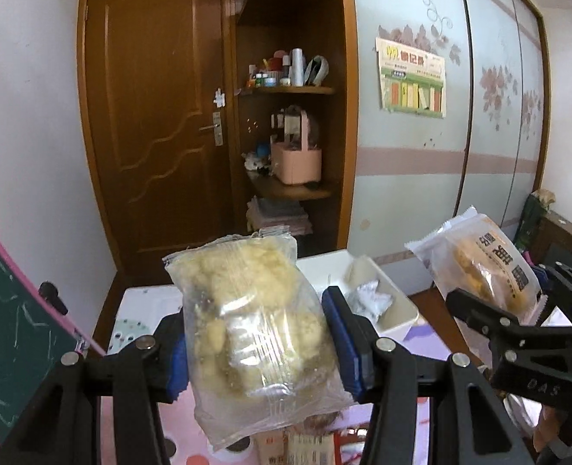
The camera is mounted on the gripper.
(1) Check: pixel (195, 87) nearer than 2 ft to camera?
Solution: no
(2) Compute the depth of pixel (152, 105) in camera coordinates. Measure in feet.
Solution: Its depth is about 3.9 ft.
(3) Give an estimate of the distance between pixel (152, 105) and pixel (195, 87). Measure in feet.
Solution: About 0.9 ft, straight-line.
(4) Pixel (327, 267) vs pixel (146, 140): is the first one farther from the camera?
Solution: no
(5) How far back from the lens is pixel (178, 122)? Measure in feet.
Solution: Approximately 4.2 ft.
